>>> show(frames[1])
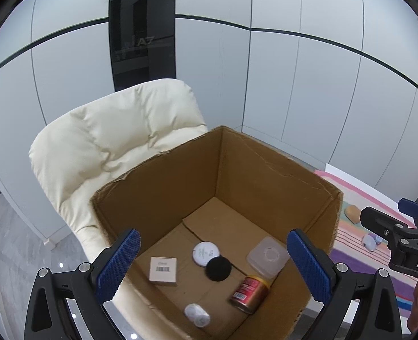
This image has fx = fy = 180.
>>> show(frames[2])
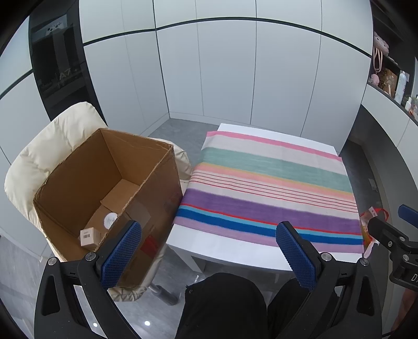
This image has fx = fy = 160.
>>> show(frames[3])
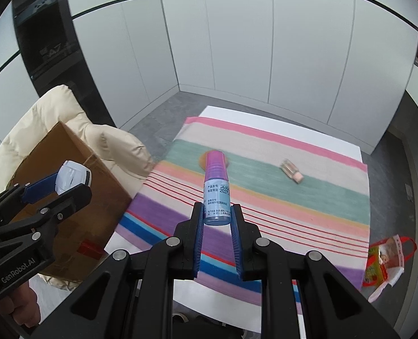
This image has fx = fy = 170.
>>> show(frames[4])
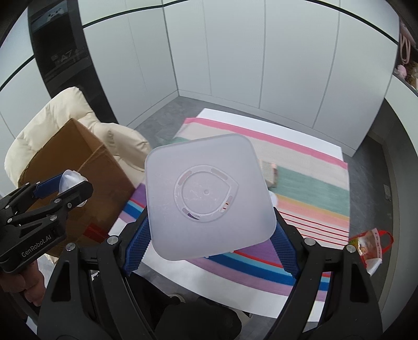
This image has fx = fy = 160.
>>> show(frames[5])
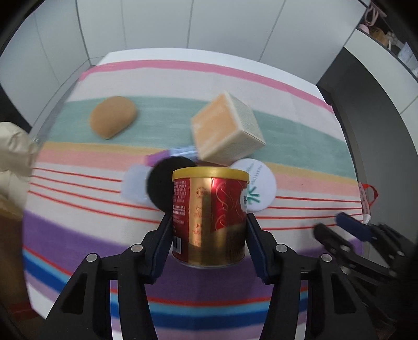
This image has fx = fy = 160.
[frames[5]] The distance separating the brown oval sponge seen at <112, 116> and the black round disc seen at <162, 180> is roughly 119 mm.
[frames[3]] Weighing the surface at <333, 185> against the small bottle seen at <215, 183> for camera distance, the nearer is the small bottle seen at <215, 183>.
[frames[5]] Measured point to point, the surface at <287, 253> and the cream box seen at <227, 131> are 97 mm apart.
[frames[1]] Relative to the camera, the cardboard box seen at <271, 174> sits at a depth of 330 mm.
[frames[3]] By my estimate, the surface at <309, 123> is 1081 mm from the camera.
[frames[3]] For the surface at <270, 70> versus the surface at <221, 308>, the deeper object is the surface at <270, 70>.
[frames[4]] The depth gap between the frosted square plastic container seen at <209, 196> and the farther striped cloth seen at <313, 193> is 245 mm.
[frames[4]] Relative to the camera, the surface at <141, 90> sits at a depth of 1215 mm.
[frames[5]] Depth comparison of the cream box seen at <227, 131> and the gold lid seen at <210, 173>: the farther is the cream box.
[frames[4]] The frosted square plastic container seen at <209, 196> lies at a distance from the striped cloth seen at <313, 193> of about 366 mm.
